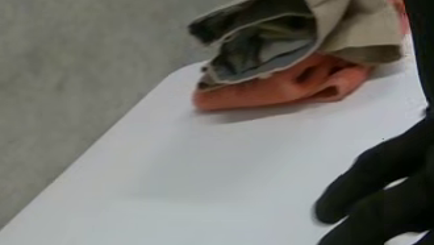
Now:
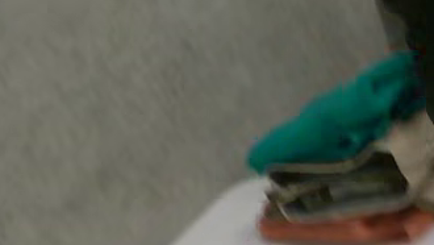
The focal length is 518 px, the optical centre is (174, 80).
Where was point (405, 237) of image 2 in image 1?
[334, 92]
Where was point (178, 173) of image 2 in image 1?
[115, 57]
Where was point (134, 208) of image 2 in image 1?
[69, 91]
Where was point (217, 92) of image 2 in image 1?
out of view
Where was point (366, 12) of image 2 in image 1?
out of view
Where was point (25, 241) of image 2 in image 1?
out of view
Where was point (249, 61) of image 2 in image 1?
out of view
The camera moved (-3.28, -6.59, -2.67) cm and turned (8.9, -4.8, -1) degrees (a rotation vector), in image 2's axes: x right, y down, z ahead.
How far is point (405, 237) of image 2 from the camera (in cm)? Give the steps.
Same point in image 1: (334, 92)
Lens distortion: small
Without the rotation = (334, 92) rotated by (-8.9, 4.8, 1) degrees = (385, 178)
Shift in y = 178 - 237 = -59 px
Pixels from centre = 178 - 80 = 98 px
Depth = (focal length · move down - pixels from centre · move ahead) / shift = (518 · (-6.59) - 98 · (-2.67)) / (-59) = (-3413.62 - (-261.66)) / (-59) = -3151.96 / (-59) = 53.4 cm
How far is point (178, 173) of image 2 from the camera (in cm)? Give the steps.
Same point in image 1: (115, 57)
Lens distortion: small
Without the rotation = (115, 57) rotated by (-8.9, 4.8, 1) degrees = (158, 137)
Shift in y = 137 - 173 = -36 px
Pixels from centre = 137 - 80 = 57 px
Depth = (focal length · move down - pixels from centre · move ahead) / shift = (518 · (-6.59) - 57 · (-2.67)) / (-36) = (-3413.62 - (-152.19)) / (-36) = -3261.43 / (-36) = 90.6 cm
